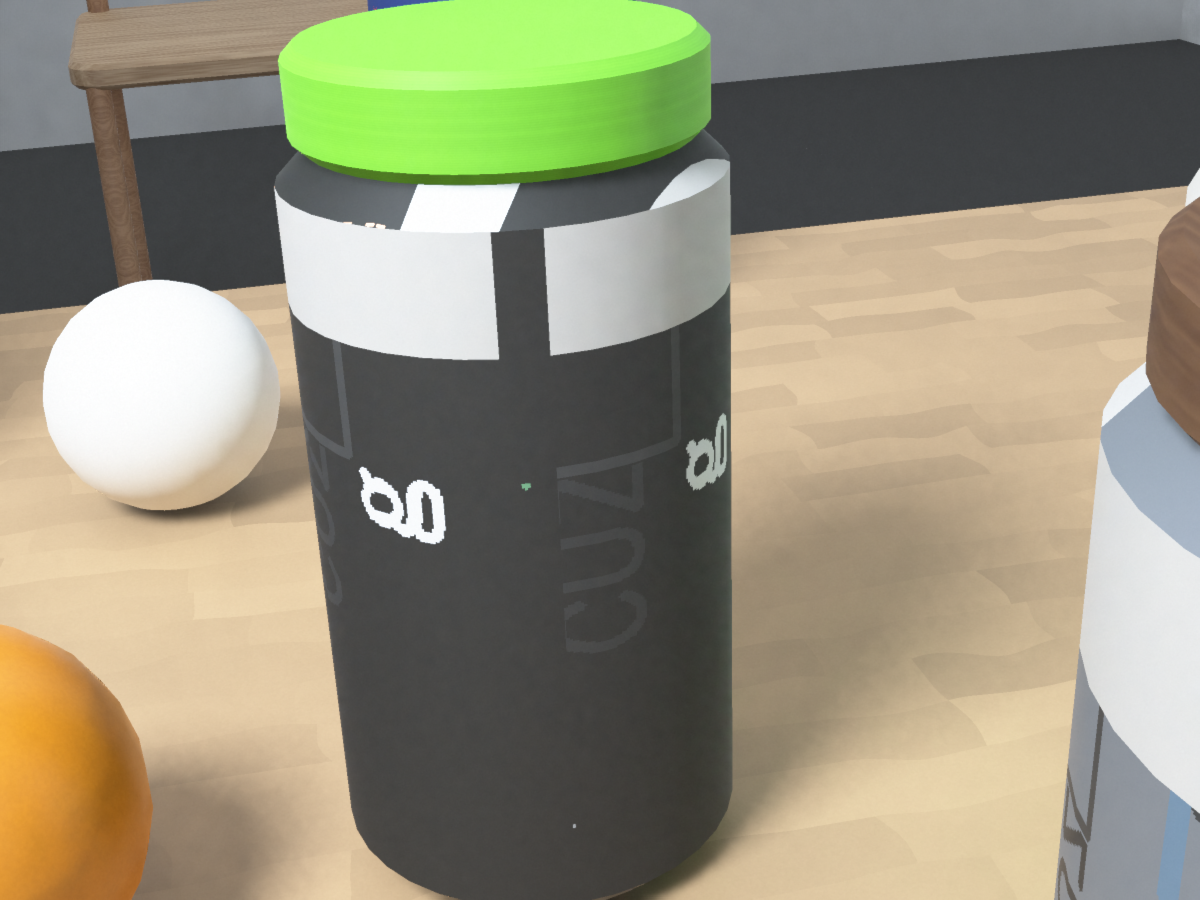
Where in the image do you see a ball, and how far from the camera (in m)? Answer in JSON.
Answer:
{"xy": [161, 395], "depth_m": 0.374}

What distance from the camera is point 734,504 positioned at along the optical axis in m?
0.40

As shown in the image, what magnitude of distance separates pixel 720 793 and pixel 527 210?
0.368 ft

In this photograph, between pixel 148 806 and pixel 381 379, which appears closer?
pixel 381 379

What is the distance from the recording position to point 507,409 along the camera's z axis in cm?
22.2

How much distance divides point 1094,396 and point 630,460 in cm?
25.8

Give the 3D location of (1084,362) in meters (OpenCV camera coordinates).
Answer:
(0.142, -0.026, 0.474)

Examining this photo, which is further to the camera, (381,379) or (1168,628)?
(381,379)

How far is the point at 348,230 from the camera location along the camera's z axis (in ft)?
0.71

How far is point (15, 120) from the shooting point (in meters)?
3.42

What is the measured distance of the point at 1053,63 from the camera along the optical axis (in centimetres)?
384.2

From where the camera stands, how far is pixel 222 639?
349mm

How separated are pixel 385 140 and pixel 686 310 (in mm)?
48

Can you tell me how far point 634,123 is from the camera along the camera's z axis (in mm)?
215

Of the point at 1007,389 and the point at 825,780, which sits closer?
the point at 825,780

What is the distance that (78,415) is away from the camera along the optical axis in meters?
0.38

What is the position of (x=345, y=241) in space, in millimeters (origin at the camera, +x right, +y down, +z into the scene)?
(-34, -28, 219)

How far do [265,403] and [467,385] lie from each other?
18.4 cm
